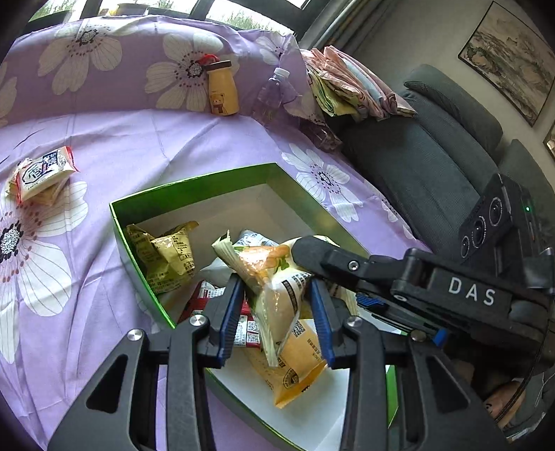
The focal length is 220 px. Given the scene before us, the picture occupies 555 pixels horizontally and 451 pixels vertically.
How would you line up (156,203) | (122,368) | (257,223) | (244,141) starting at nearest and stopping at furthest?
(122,368)
(156,203)
(257,223)
(244,141)

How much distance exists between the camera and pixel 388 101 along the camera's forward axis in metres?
0.592

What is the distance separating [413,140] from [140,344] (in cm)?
92.1

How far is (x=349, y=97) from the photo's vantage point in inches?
23.27

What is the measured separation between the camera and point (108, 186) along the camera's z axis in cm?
20.2

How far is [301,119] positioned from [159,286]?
64.6 cm

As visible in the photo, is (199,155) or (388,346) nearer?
(388,346)

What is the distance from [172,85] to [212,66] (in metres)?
0.100

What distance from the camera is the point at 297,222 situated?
0.912ft

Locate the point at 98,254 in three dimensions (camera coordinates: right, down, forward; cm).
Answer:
(-17.3, 2.8, 15.5)

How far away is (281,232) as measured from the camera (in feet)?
0.969

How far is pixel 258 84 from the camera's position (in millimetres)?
477

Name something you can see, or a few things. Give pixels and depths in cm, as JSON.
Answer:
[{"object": "green box", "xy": [194, 182], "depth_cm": 18.6}]

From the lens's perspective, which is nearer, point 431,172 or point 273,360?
point 273,360

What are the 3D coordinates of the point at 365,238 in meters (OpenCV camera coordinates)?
(0.181, 0.026, 0.419)

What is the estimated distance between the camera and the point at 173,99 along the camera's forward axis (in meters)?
0.399

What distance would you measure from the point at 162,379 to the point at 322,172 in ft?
1.692

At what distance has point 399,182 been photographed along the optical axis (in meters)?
0.663
